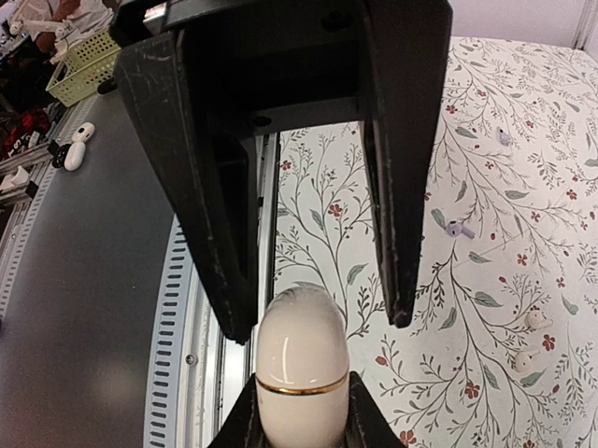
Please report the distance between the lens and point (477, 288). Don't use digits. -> Twenty-eight centimetres.
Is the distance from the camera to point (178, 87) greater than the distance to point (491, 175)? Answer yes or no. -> No.
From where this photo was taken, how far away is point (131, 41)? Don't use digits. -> Seven centimetres.
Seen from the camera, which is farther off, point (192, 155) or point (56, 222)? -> Point (56, 222).
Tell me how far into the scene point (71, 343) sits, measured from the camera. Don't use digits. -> Thirty-two centimetres.
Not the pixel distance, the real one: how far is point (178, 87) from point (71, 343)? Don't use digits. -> Forty-one centimetres.
